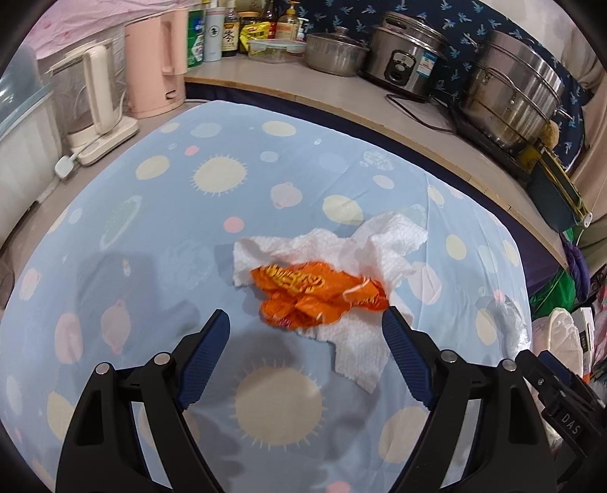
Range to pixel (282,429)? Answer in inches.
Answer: 5 inches
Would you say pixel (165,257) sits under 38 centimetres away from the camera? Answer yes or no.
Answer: Yes
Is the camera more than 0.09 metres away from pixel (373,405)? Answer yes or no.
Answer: Yes
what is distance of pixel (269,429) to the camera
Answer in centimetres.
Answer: 12 centimetres
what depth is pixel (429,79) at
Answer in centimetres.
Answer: 48 centimetres
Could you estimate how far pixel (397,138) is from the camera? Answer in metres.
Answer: 0.36 metres
